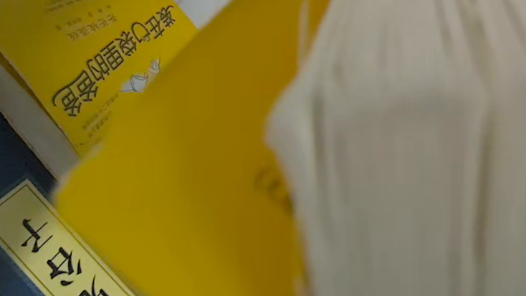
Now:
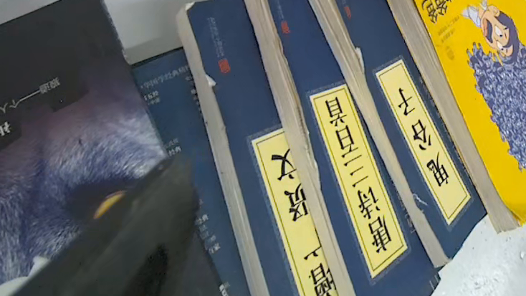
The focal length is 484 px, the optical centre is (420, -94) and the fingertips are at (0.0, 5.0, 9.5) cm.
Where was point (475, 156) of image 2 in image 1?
[153, 258]
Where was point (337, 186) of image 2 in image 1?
out of view
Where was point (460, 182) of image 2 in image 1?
out of view
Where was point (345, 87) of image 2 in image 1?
out of view
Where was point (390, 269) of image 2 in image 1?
out of view
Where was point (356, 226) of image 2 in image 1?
out of view
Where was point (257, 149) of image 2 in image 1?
out of view
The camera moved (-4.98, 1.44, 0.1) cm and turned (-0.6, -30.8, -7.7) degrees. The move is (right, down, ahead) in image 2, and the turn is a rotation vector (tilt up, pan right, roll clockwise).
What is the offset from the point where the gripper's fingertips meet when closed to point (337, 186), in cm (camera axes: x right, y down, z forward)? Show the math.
Match in image 1: out of view, so can't triangulate
Depth by eye ≈ 25.9 cm
Right of the camera ≈ -4.5 cm
Down from the camera ≈ 14.1 cm
Offset = (right, down, depth) − fingertips = (-4.5, 14.1, 25.9) − (0.0, 5.0, 9.5) = (-4.5, 9.1, 16.4) cm
Between the fingers? no
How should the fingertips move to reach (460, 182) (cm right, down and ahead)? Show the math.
Match in image 1: out of view, so can't triangulate
Depth by eye ≈ 30.6 cm
Right of the camera ≈ 2.5 cm
Down from the camera ≈ 16.4 cm
Offset = (right, down, depth) − fingertips = (2.5, 16.4, 30.6) − (0.0, 5.0, 9.5) = (2.5, 11.4, 21.1) cm
Between the fingers? no
